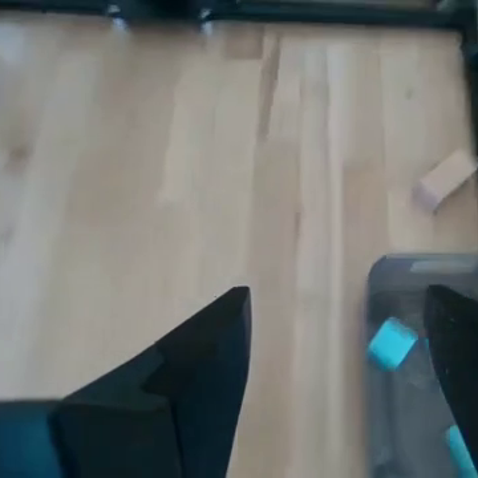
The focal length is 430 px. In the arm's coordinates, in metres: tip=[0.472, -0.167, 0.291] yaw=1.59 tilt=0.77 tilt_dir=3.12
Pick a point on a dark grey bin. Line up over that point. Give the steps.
Dark grey bin: at (405, 396)
Spot straight below the gripper: (300, 395)
Offset right in the picture ≈ 0.094 m
Offset up in the picture ≈ 0.000 m
Picture right, in the arm's axes = (cos(yaw), sin(yaw)) = (cos(1.59), sin(1.59)) = (-0.019, 1.000)
Picture up, in the arm's axes = (-sin(yaw), cos(yaw)) = (-1.000, -0.019)
Move = offset right × picture right + offset up × picture up = 0.094 × (-0.019, 1.000) + 0.000 × (-1.000, -0.019) = (-0.002, 0.094) m
New position = tip + move = (0.472, -0.167) + (-0.002, 0.094) = (0.470, -0.073) m
Length of the move = √((-0.002)² + 0.094²) = 0.094 m
Lined up before moving (within 0.02 m)? 0.094 ≥ 0.02, so no
